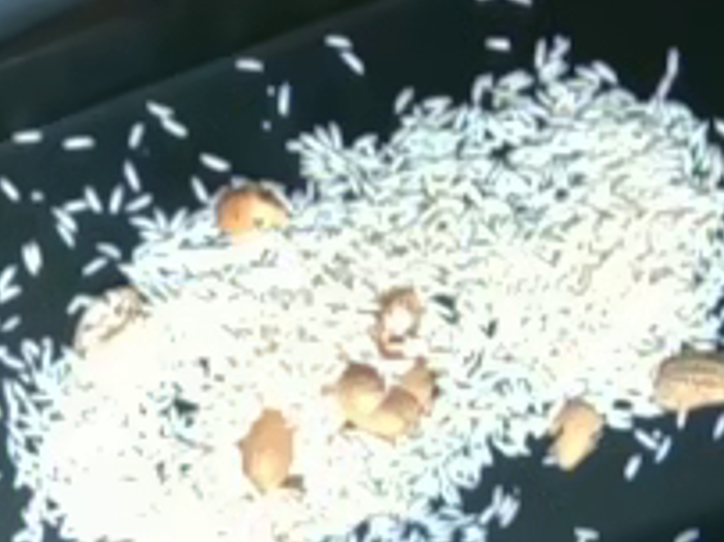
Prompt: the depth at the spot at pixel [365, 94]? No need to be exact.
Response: 29 cm.

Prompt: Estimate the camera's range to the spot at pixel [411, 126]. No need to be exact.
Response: 29 cm.

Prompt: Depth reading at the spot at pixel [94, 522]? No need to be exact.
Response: 28 cm.

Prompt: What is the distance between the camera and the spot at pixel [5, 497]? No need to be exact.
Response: 28 cm.

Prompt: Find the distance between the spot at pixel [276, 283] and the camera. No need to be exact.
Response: 28 cm.

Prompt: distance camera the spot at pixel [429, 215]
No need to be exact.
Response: 29 cm.

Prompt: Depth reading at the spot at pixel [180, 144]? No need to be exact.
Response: 28 cm.

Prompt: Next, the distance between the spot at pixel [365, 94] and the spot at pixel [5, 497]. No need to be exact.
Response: 13 cm.

